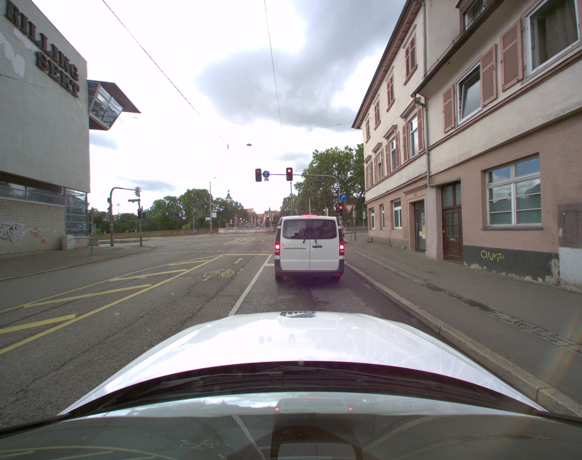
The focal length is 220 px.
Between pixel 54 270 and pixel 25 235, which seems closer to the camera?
pixel 54 270

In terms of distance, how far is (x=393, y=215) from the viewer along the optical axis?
13.9 metres

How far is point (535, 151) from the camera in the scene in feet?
17.3

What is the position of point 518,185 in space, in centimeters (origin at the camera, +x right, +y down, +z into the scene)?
(600, -115, 585)

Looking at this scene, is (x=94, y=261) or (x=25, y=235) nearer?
(x=94, y=261)

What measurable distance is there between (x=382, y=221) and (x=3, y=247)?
929 inches

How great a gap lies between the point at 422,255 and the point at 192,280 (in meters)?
9.59

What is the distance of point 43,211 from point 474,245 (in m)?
24.7

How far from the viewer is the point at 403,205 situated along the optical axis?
39.4 ft

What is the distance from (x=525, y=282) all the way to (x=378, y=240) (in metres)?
11.4

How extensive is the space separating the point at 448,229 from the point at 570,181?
4.28 metres

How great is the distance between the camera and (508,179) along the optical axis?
20.1 ft

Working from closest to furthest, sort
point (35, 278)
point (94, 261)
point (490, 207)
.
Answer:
point (490, 207)
point (35, 278)
point (94, 261)

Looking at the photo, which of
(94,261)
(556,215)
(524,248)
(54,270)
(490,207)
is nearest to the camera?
(556,215)

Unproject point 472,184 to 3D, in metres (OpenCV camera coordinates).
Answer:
(5.84, -1.44, 7.18)

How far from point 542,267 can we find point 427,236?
4.51 meters

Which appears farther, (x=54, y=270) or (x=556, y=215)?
(x=54, y=270)

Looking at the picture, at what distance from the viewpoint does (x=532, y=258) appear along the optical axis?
212 inches

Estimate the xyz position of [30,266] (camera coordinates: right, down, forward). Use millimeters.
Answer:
(-12359, 1742, 10164)

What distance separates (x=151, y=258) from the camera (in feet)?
36.7

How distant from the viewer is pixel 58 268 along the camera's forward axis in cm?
974

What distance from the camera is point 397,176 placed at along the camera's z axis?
41.8 feet

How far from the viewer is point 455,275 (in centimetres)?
631
